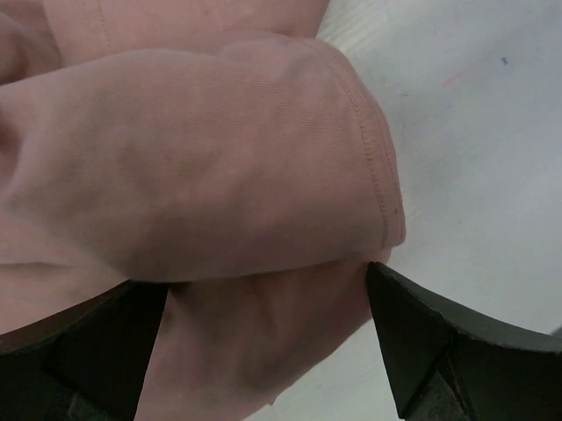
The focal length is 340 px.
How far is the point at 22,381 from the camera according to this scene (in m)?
0.065

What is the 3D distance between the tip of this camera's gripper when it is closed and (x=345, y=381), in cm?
10.8

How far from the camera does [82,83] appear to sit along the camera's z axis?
3.98 inches

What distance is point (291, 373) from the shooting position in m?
0.142

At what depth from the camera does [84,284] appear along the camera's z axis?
13.7 centimetres

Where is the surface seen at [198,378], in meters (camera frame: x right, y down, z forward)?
(-0.036, 0.068, 0.140)

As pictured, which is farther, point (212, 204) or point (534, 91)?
point (534, 91)

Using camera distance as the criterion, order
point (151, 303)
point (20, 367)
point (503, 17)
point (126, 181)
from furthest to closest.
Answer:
point (503, 17)
point (151, 303)
point (126, 181)
point (20, 367)

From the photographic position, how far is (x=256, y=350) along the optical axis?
0.453 feet

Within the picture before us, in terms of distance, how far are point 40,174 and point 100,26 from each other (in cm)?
8.3

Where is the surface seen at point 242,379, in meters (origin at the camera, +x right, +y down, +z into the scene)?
(-0.018, 0.068, 0.140)

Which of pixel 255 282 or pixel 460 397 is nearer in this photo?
pixel 460 397

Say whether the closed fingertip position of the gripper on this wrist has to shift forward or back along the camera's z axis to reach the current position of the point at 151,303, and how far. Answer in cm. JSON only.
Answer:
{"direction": "back", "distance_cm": 1.9}

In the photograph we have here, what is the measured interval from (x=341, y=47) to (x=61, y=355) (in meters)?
0.182

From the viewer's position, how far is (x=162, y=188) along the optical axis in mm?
105

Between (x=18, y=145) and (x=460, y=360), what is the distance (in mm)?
131

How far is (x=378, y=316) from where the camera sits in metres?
0.134

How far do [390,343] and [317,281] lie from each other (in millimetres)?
35

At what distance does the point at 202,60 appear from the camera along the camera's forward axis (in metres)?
0.109

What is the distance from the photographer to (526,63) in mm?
192

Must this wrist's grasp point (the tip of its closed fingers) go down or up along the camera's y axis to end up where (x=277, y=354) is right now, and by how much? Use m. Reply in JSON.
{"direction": "down", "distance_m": 0.033}

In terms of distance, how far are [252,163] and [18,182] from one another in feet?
0.221

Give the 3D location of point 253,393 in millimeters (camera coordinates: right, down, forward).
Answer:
(-14, 75, 142)

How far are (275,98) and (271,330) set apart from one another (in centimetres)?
8.8

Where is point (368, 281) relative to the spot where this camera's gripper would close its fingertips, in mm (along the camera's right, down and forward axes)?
(44, 5, 0)

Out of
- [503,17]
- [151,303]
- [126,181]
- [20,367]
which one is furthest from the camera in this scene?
[503,17]
